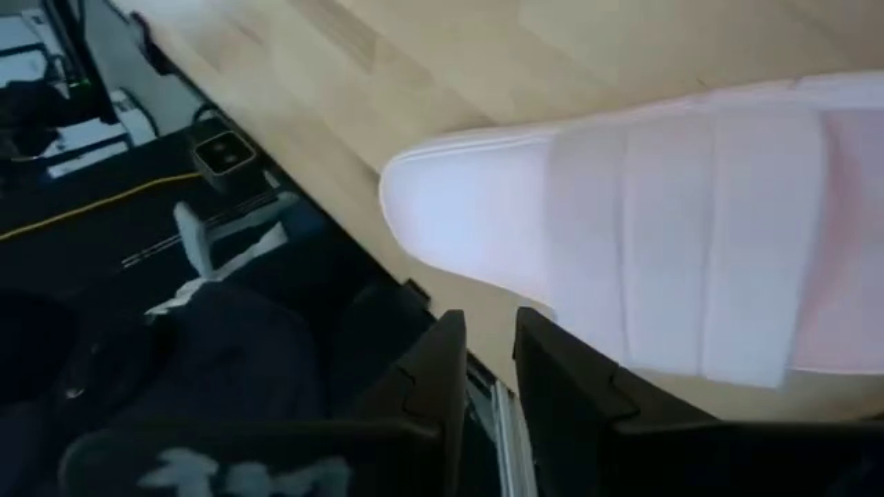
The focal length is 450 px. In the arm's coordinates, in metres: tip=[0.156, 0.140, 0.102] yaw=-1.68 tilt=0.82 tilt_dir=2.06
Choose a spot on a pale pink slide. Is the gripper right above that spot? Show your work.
Pale pink slide: pixel (550, 225)
Where the gripper would land: (640, 171)
Gap right in the image ≈ -0.027 m
Gap up in the image ≈ -0.038 m
Image right, in the arm's axes = (cos(yaw), sin(yaw)) = (cos(-1.68), sin(-1.68)) = (-0.109, -0.994)
Image up, in the arm's axes = (-sin(yaw), cos(yaw)) = (0.994, -0.109)
Move = gap right × image right + gap up × image up = -0.027 × (-0.109, -0.994) + (-0.038) × (0.994, -0.109) = (-0.035, 0.031) m
New position = tip + move = (0.156, 0.140) + (-0.035, 0.031) = (0.121, 0.171) m
Distance to move = √((-0.035)² + 0.031²) = 0.047 m
Lined up (within 0.02 m)? 0.047 ≥ 0.02, so no
